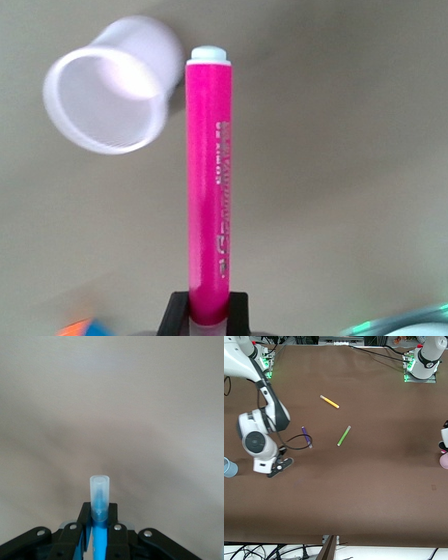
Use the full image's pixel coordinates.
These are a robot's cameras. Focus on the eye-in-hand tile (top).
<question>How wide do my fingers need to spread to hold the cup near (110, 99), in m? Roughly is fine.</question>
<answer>0.09 m</answer>
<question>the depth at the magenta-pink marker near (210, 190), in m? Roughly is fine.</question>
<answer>0.13 m</answer>
